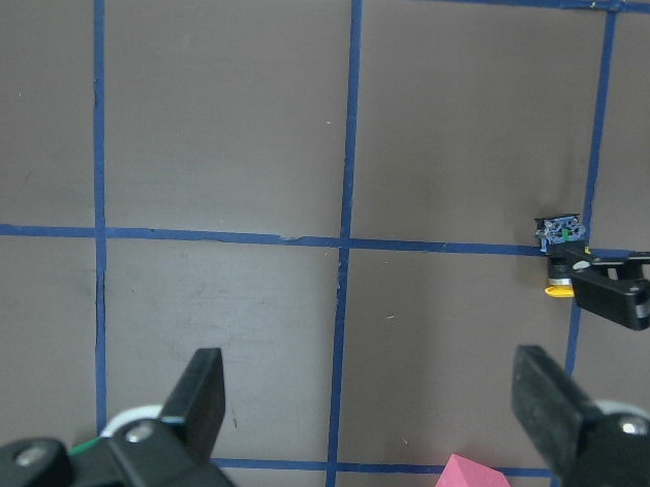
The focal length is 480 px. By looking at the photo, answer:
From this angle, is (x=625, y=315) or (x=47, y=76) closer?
(x=625, y=315)

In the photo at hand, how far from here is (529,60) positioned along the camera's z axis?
0.456 meters

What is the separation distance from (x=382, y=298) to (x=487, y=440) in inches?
7.51

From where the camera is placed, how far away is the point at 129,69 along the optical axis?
45.6 centimetres

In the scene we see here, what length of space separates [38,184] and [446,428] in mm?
478

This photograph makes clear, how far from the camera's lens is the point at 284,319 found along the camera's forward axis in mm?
489

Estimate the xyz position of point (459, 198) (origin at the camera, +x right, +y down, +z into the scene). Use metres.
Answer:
(0.132, -0.044, 0.473)

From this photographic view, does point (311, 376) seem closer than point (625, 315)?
No

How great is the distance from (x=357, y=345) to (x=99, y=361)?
262 millimetres

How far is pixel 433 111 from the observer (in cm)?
46.2

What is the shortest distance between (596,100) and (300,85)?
28.7 centimetres

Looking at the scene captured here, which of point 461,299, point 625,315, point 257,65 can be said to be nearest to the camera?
point 625,315

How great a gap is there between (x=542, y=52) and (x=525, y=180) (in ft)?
0.399

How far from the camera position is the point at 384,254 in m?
0.480

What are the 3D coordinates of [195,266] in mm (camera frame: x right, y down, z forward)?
(-128, 23, 482)

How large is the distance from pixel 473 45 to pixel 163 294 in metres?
0.386

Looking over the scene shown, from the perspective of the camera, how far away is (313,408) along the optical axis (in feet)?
1.648

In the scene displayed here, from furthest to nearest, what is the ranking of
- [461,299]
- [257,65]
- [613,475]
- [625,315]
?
[461,299], [257,65], [625,315], [613,475]

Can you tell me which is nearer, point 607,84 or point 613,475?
point 613,475

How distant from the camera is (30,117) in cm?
46.1

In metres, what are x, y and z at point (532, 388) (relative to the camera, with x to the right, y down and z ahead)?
(0.056, 0.039, 0.130)

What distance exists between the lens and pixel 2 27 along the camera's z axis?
45.0 centimetres

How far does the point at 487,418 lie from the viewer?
505 millimetres
